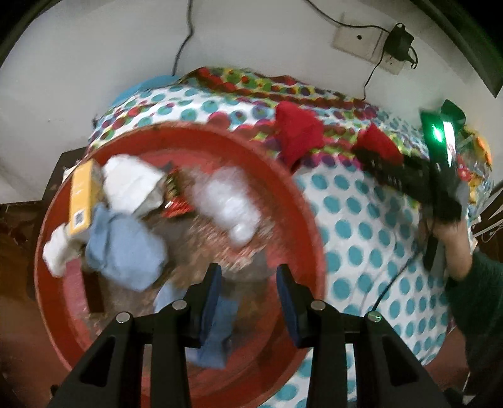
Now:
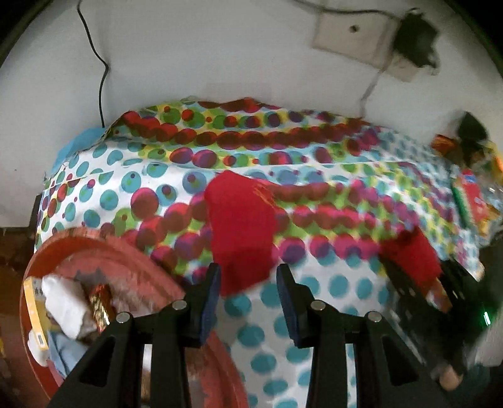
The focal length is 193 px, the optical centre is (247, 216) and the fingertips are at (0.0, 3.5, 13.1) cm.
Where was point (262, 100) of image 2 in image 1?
[297, 78]
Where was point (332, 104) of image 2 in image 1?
[343, 88]
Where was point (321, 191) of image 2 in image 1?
[341, 130]
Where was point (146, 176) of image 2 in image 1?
[224, 104]
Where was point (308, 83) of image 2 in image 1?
[328, 70]
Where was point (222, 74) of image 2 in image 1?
[272, 55]
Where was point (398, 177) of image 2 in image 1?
[393, 137]
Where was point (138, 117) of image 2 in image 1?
[208, 74]
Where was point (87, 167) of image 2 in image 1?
[163, 97]
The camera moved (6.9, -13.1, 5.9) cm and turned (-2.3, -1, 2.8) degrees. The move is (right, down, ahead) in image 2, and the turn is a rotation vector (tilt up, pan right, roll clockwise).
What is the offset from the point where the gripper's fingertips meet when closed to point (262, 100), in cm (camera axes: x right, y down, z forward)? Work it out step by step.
Match in image 1: (297, 78)
Lens distortion: too large to triangulate
Depth by eye ≈ 23.4 cm
Right of the camera ≈ 2.0 cm
Down from the camera ≈ -16.2 cm
From the fingertips = (right, down, depth) - fingertips = (2.0, -16.2, 23.4) - (0.0, 3.5, 13.1) = (2.0, -19.7, 10.3) cm
Between the fingers? no
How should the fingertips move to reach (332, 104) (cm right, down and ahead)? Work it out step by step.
Match in image 1: (343, 88)
Lens distortion: too large to triangulate
Depth by eye ≈ 23.4 cm
Right of the camera ≈ 12.7 cm
Down from the camera ≈ -16.8 cm
From the fingertips = (right, down, depth) - fingertips = (12.7, -16.8, 23.4) - (0.0, 3.5, 13.1) = (12.7, -20.3, 10.3) cm
Between the fingers? no
